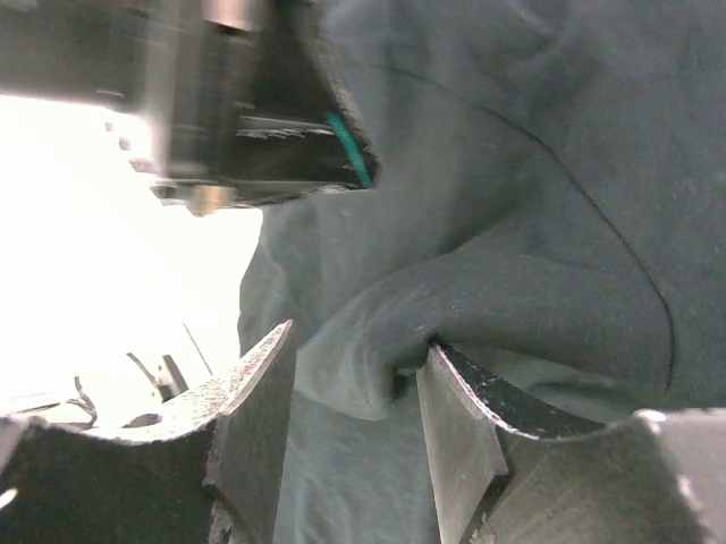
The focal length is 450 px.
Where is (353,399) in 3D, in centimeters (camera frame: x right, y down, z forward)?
(-0.4, 6.3, 22.1)

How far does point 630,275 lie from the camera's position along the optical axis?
0.152 m

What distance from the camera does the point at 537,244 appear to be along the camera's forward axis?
0.172 meters

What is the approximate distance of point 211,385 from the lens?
94 mm

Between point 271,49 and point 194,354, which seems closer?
point 271,49

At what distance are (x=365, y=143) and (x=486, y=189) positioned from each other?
53 millimetres

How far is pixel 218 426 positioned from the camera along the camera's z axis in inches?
2.76

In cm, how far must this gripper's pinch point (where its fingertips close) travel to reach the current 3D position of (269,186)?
5.8

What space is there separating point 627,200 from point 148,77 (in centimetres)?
15.0

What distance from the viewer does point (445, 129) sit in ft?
0.623

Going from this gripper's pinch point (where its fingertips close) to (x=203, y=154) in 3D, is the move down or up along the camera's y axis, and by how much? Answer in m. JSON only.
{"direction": "up", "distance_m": 0.050}

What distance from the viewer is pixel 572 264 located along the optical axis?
16.3cm

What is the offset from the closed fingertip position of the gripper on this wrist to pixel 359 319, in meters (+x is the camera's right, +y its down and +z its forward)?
(0.001, 0.002, 0.072)

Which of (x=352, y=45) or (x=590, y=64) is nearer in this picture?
(x=590, y=64)

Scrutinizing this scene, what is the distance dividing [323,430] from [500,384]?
203mm

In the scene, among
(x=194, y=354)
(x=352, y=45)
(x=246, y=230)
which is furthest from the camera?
(x=194, y=354)

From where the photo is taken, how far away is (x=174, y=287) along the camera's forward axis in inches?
17.11

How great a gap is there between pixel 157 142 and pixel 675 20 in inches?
6.34

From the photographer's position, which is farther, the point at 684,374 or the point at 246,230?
the point at 246,230

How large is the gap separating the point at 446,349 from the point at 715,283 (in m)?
0.094

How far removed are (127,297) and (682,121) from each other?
535 millimetres

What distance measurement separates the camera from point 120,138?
0.408 ft

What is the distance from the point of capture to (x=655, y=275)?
0.148m

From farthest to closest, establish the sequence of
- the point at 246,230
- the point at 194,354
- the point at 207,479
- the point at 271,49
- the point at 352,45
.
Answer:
the point at 194,354
the point at 246,230
the point at 352,45
the point at 271,49
the point at 207,479

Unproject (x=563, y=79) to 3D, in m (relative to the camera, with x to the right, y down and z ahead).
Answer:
(0.074, -0.071, 0.160)

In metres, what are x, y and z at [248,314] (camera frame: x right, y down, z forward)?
(-0.085, 0.032, 0.339)

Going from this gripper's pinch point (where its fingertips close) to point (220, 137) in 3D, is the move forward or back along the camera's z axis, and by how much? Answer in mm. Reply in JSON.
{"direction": "back", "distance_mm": 39}
